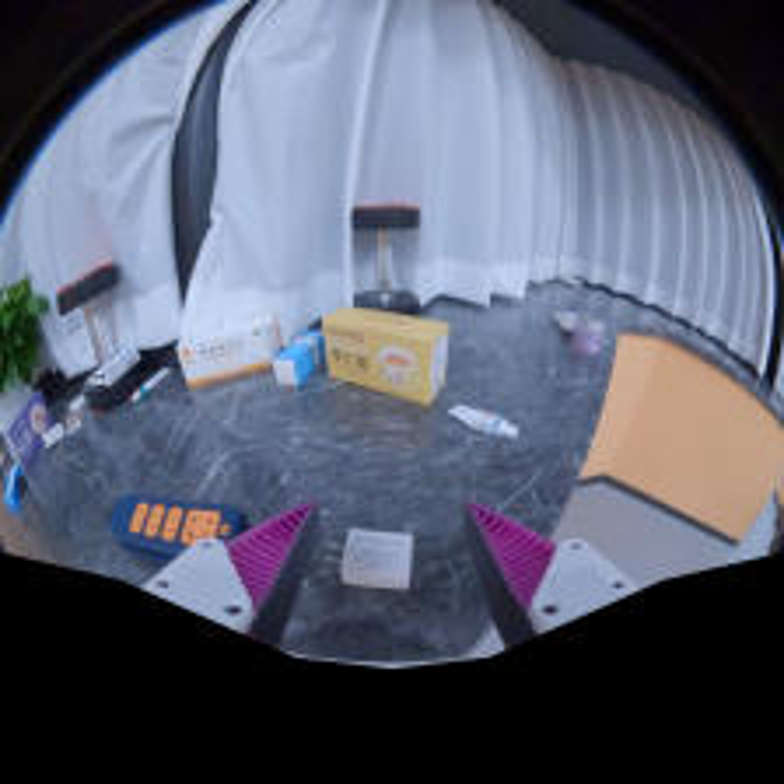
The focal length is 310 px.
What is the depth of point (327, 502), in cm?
28.3
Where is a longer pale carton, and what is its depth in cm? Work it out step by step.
Location: (397, 355)
Endpoints: (378, 390), (389, 317)
Apparent size = √((389 - 378)² + (390 - 317)²) = 74 px
Physical size ≈ 10.4 cm
Depth = focal length × physical size / apparent size = 310 × 10.4 / 74 = 43.6 cm
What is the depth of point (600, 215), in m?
1.08
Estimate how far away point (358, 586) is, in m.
0.21
